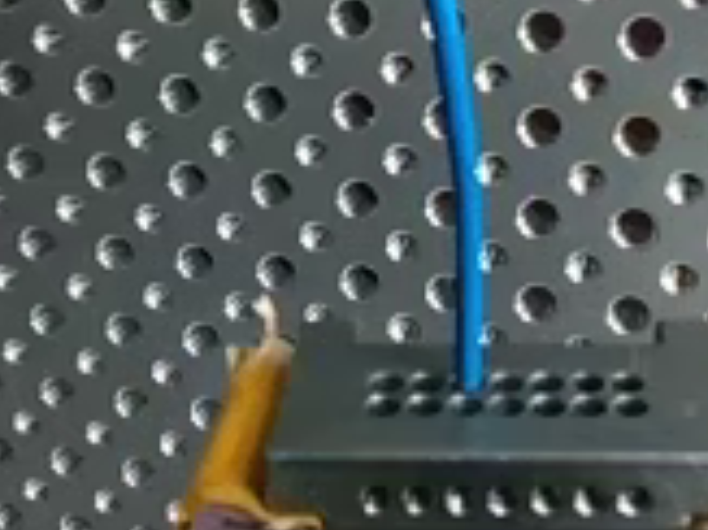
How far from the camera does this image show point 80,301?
32.1 centimetres

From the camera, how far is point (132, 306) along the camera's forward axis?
0.317 m

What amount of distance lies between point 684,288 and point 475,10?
2.86 inches

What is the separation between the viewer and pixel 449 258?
0.283m

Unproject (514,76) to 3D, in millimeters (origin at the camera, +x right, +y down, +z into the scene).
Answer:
(32, -38, 260)

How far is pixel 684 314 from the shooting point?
26.9 cm

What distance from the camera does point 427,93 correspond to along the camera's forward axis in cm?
26.8

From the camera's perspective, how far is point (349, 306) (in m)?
0.297

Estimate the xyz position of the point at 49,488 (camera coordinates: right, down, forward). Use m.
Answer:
(-0.078, 0.057, 0.350)

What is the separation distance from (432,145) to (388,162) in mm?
12

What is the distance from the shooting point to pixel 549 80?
0.847ft

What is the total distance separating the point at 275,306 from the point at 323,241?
0.068 ft

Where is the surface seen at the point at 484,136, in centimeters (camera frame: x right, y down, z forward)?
(2.7, -2.6, 26.7)

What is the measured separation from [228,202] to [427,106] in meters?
0.054

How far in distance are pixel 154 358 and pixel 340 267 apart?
5.7 centimetres

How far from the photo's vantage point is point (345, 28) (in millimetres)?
271

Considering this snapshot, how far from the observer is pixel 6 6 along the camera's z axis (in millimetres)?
295
